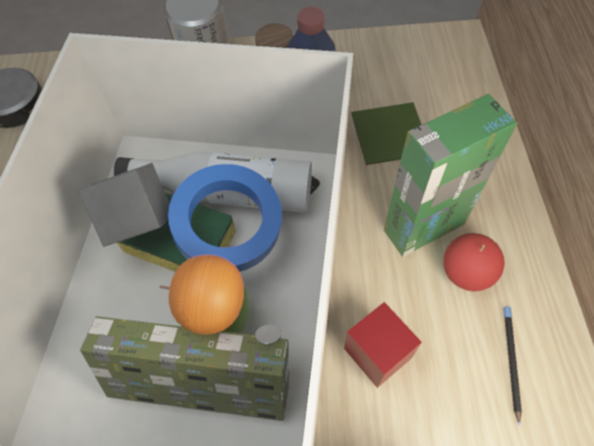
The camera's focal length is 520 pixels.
the pencil at pixel (512, 363) compared to the surface at (102, 151), nearer:
the pencil at pixel (512, 363)
measured depth of the tile at pixel (384, 131):
686 millimetres
the box at pixel (188, 368) depth:
456 millimetres
nearest pick (the surface at (146, 32), the surface at (506, 338)):
the surface at (506, 338)
how much farther the surface at (124, 25) is than the surface at (570, 268):
1495 millimetres
the surface at (33, 381) observed depth:
544 millimetres
